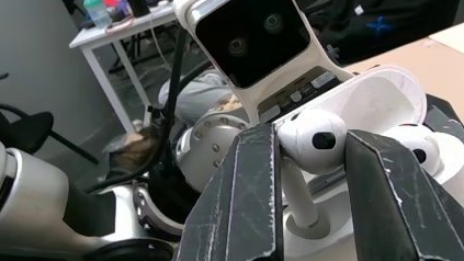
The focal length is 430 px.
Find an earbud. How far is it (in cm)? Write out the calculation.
Pixel: (313, 137)
Edge pixels: (312, 110), (312, 173)
Size in pixels = 173 - 110 = 63 px
Actual size ≈ 1.5 cm
Depth = focal length * actual size / size in pixels = 430 * 1.5 / 63 = 10.2 cm
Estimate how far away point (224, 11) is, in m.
0.165
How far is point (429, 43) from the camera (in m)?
0.730
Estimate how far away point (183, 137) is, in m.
0.290
